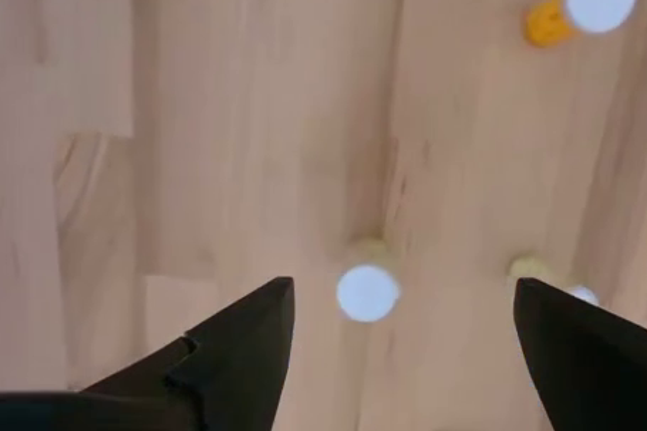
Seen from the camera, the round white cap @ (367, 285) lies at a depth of 7.6 in.
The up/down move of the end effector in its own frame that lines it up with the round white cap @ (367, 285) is 1.6 in down.
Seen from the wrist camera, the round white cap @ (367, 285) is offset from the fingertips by 0.5 in to the left.
